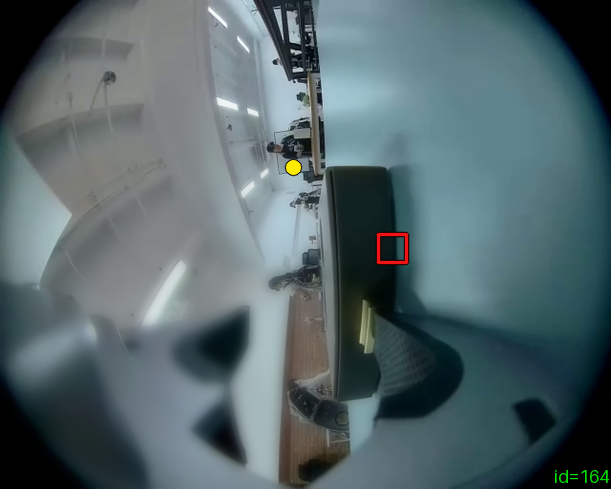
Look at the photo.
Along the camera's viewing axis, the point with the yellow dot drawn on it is 11.9 ft out.
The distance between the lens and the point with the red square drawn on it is 0.3 ft.
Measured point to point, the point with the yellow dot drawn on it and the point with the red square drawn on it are 13.4 ft apart.
